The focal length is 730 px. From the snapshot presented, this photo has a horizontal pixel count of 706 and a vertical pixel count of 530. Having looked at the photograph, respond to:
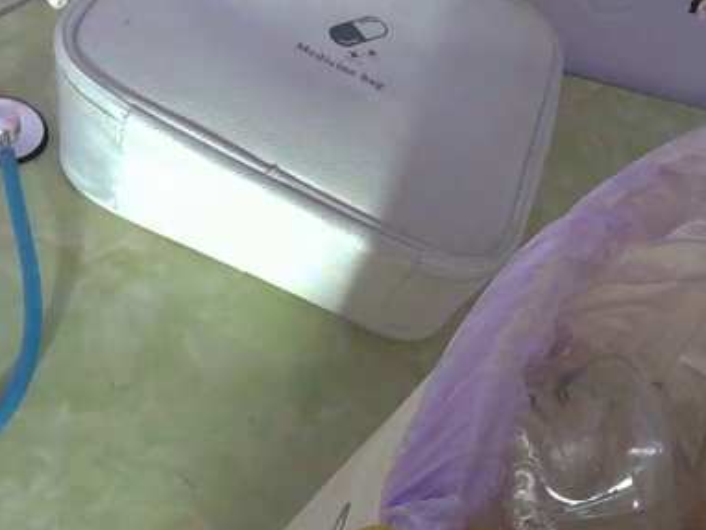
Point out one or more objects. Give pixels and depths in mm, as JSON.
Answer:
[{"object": "white medicine bag", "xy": [309, 80], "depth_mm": 392}, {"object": "blue stethoscope", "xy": [28, 276], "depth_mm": 382}, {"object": "pinkish liner bag", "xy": [466, 407], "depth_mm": 98}]

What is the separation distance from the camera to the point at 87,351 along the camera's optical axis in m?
0.381

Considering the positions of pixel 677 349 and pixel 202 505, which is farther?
pixel 202 505

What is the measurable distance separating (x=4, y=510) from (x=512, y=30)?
39.3 cm

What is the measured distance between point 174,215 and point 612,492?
279 mm

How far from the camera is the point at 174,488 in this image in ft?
1.188

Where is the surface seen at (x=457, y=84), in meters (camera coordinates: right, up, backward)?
(0.062, 0.106, -0.428)

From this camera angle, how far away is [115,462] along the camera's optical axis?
1.181 ft

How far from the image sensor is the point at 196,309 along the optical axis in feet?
1.345

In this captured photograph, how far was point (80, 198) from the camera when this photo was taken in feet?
1.374

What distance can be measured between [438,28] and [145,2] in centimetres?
17.1

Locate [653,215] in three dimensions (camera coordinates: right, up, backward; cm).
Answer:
(6.3, 1.0, -14.8)

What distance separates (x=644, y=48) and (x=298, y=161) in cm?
40.1

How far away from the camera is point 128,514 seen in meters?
0.350

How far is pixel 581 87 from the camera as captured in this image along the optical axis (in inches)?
24.22

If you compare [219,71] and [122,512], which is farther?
[219,71]

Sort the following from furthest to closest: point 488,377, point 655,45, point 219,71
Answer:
point 655,45 → point 219,71 → point 488,377

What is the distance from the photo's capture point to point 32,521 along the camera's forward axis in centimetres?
33.7
